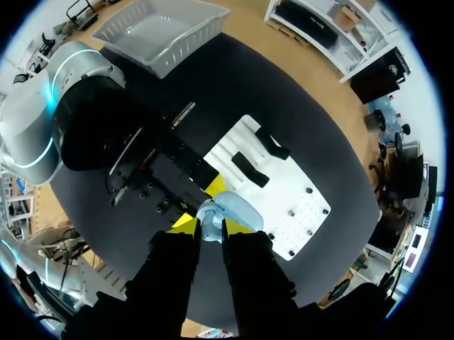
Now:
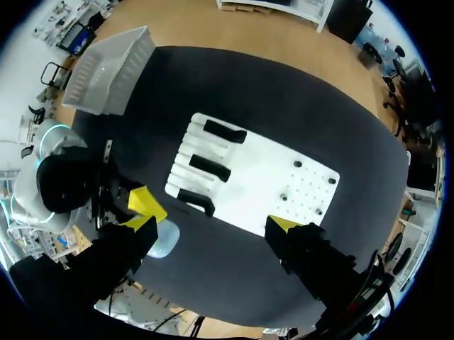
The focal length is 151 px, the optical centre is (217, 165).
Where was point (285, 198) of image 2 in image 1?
[293, 215]
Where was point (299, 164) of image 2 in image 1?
[310, 191]
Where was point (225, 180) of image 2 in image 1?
[261, 186]
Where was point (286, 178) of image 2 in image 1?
[297, 198]
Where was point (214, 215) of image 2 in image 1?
hidden
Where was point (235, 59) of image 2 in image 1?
[291, 85]
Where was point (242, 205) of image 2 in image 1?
[258, 211]
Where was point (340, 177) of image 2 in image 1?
[330, 210]
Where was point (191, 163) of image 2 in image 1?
[232, 159]
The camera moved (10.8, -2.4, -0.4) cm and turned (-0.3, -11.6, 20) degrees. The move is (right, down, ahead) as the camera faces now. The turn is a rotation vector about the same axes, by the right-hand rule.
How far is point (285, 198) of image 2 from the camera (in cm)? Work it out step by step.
In image 1: (293, 215)
Lens distortion: too large to triangulate
Depth by eye ~ 22.5 cm
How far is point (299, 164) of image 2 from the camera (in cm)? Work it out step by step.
In image 1: (310, 191)
Lens distortion: too large to triangulate
Depth by eye ~ 21.9 cm
